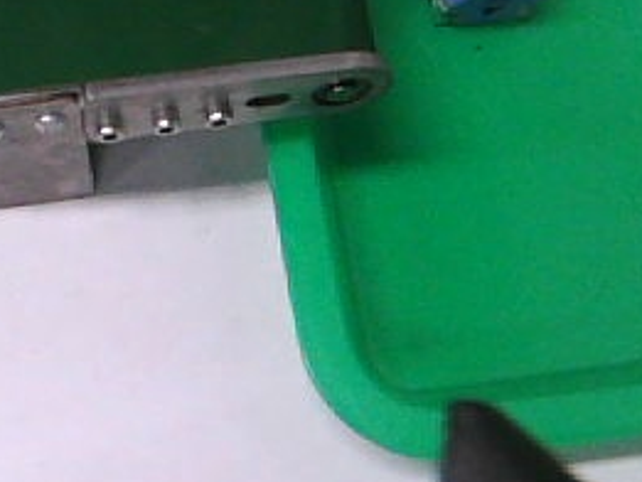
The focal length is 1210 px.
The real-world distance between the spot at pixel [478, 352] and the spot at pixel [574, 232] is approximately 1.9in.
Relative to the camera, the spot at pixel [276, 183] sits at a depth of 13.5in.
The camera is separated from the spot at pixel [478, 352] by 14.2in.
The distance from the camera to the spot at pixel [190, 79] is 11.9in.
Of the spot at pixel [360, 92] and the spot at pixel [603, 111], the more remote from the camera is the spot at pixel [603, 111].
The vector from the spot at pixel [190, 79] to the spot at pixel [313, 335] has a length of 3.1in.
